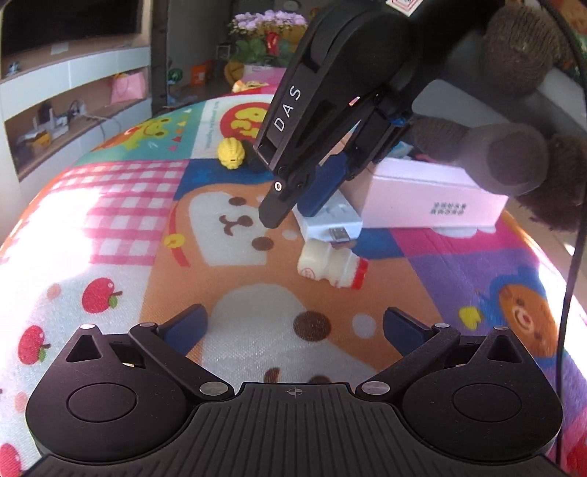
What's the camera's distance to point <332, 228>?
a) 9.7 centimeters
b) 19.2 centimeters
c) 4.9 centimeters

b

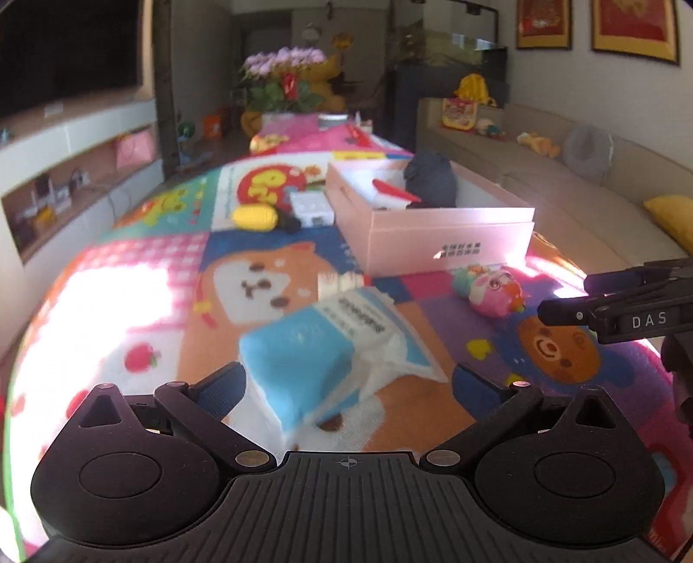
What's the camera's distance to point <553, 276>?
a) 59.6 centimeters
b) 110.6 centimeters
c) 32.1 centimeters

c

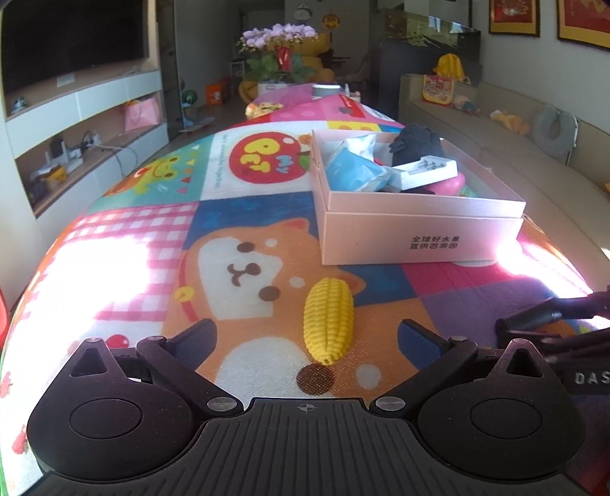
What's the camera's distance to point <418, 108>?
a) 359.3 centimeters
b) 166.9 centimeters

b

